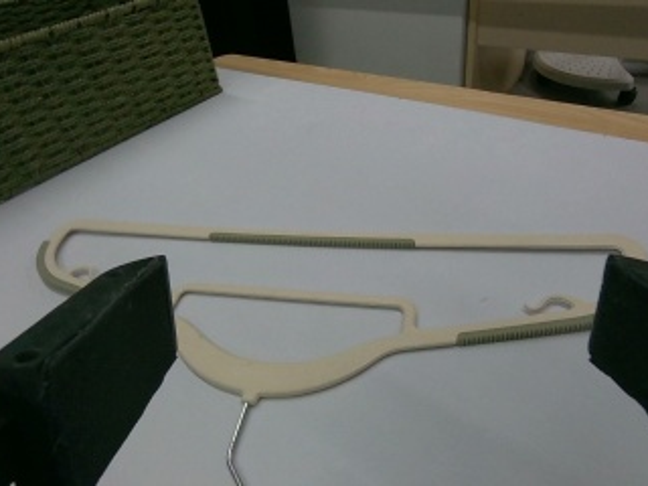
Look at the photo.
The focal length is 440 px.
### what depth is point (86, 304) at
7.4 cm

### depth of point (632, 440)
17.8 cm

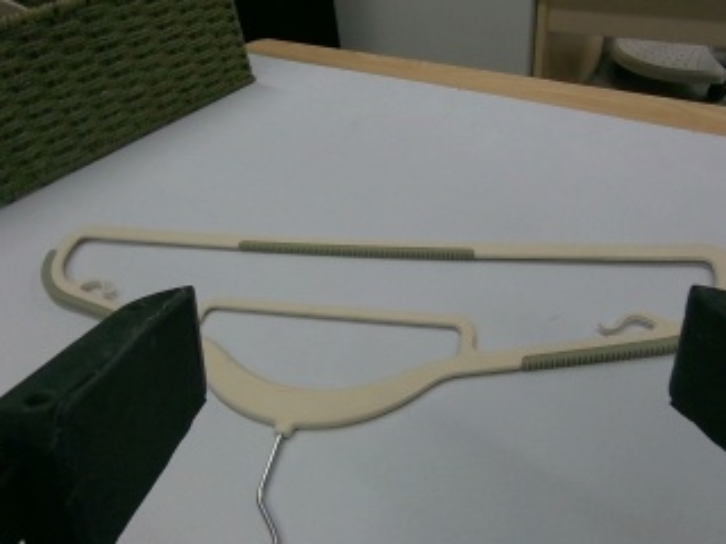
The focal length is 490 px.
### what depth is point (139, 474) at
7.5 cm

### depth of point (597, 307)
23.9 cm

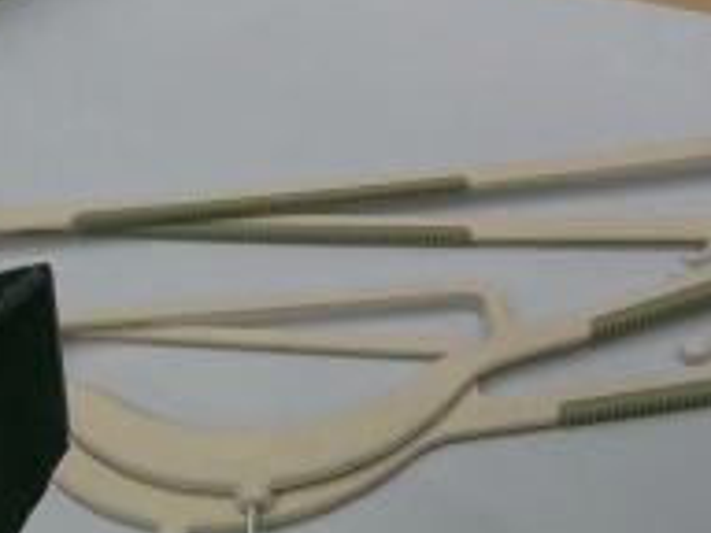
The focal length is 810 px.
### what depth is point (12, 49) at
42.7 cm

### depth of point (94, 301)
28.0 cm

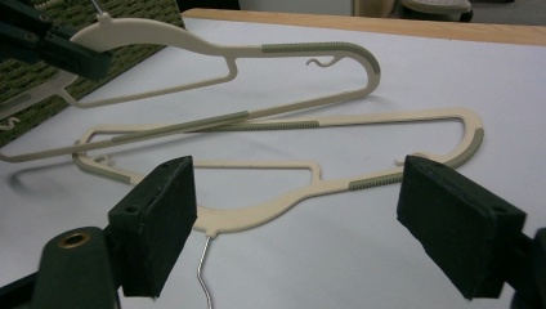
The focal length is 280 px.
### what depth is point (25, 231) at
24.8 cm

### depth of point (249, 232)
20.5 cm

